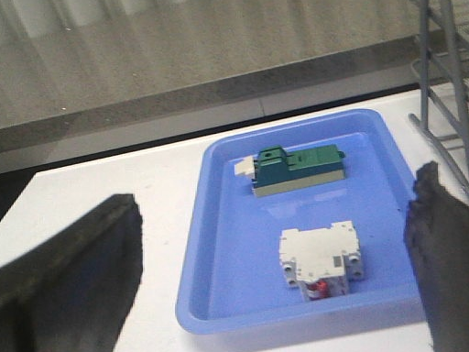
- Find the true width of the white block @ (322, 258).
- approx. 7.4cm
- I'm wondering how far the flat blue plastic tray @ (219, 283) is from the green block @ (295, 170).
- approx. 16.5cm
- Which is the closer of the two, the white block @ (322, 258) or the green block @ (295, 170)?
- the white block
